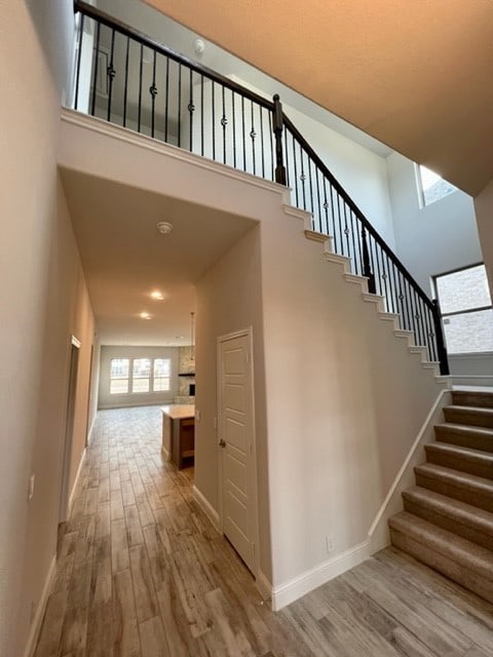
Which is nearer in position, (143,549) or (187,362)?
(143,549)

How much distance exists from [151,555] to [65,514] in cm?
141

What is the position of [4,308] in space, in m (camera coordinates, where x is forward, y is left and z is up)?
(1.06, 0.92, 0.08)

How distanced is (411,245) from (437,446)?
14.6 feet

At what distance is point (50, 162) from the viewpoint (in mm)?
1621

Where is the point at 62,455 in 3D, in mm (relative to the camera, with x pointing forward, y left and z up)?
(2699, 1785, -1228)

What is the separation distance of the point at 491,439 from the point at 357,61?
3552 mm

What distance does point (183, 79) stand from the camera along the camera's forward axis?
5.17 meters

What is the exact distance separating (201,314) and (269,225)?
5.80 ft

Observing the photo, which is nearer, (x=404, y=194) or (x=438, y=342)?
(x=438, y=342)

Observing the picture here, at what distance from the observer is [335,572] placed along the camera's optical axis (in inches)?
94.1

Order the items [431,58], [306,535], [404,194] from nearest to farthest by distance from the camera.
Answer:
[431,58], [306,535], [404,194]

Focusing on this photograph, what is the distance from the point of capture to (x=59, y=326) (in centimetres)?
228

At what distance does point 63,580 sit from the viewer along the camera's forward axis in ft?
7.83

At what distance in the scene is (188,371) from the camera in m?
13.7

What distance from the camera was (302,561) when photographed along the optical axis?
2238mm

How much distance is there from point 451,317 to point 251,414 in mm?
4863

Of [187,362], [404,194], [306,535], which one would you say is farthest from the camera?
[187,362]

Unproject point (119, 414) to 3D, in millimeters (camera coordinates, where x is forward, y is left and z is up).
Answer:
(10992, 5000, -3381)

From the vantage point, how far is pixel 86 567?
8.34 ft

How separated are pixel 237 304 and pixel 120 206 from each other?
51.2 inches

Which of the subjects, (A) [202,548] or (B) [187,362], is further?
(B) [187,362]

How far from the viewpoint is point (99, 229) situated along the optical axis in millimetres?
2539
